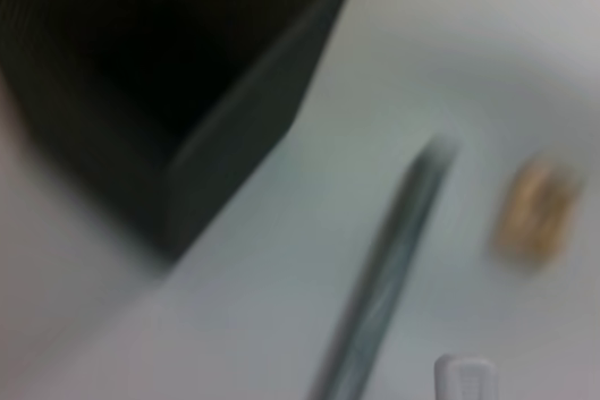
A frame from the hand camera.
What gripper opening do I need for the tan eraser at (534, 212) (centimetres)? 2.5 cm
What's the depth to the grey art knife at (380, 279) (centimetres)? 24.2 cm
